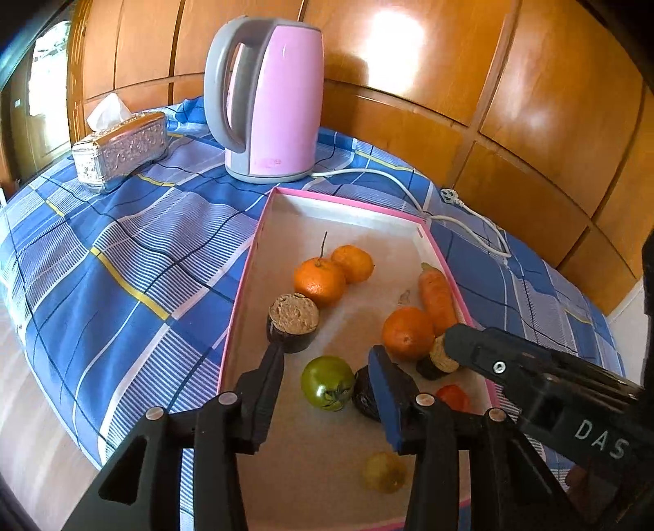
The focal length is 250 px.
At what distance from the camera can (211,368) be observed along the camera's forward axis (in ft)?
0.48

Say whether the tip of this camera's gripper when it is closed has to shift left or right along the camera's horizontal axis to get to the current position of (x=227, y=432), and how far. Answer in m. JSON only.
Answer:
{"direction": "left", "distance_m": 0.029}

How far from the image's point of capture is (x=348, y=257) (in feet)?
0.68

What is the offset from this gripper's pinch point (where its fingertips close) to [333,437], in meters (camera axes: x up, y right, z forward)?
(-0.060, 0.005, 0.004)

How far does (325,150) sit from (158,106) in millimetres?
554

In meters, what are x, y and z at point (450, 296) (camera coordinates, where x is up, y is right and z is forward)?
(-0.012, 0.116, 0.213)

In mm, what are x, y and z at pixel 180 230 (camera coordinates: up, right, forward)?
(55, -151, 229)

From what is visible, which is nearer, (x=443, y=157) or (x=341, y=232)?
(x=341, y=232)

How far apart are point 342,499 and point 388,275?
0.20 m

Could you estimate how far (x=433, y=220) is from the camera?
1.095 ft

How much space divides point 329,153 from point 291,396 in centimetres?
45.4

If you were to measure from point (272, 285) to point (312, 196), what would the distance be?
4.90 inches

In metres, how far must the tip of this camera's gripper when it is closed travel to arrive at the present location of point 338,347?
0.05

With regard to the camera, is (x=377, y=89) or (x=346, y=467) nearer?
(x=346, y=467)

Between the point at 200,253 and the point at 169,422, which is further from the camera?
the point at 200,253

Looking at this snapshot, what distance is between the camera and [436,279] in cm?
21.9

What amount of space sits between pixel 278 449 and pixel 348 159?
0.48 m

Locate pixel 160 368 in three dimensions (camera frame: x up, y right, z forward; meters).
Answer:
(-0.056, -0.110, 0.135)

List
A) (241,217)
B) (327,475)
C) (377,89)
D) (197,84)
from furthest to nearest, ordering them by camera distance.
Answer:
(197,84) → (377,89) → (241,217) → (327,475)

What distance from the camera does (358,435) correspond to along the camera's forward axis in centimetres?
13.8

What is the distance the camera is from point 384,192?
0.35 m

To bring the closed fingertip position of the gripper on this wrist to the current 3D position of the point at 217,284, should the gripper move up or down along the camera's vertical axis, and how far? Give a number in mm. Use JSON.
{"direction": "up", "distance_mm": 34}

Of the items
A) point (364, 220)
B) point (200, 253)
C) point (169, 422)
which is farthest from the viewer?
point (364, 220)

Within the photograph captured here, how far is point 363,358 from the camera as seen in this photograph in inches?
7.02

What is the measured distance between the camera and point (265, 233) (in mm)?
230

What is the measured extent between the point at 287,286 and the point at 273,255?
0.116 feet

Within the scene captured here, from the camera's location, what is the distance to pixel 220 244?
230 mm
